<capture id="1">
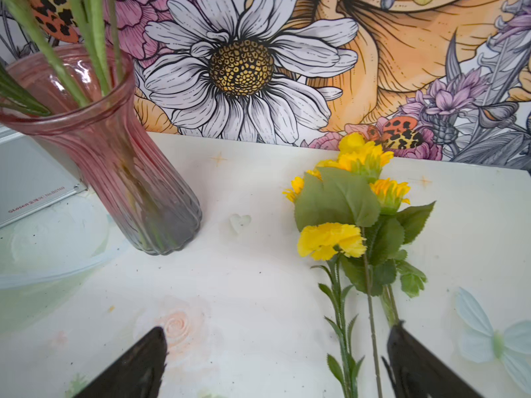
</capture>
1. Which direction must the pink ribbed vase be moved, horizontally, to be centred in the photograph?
Right
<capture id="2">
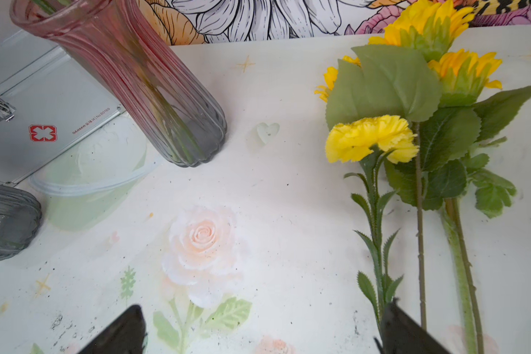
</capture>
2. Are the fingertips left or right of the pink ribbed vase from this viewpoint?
Right
